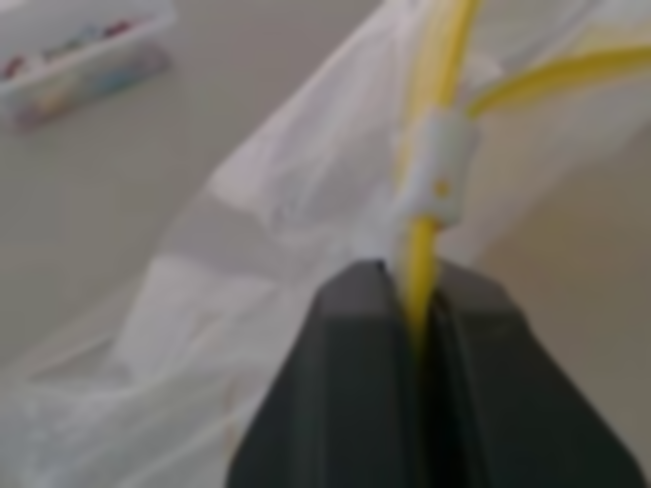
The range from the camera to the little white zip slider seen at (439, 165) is 9.0 centimetres.
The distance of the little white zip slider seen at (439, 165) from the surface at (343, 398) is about 3.2 centimetres.
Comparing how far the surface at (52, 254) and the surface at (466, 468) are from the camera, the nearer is the surface at (466, 468).
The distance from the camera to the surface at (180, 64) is 42.5 centimetres.
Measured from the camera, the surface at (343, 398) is 6.9 centimetres away.
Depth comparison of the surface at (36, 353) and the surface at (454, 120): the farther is the surface at (36, 353).
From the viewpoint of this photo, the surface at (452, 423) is 7.0 centimetres away.
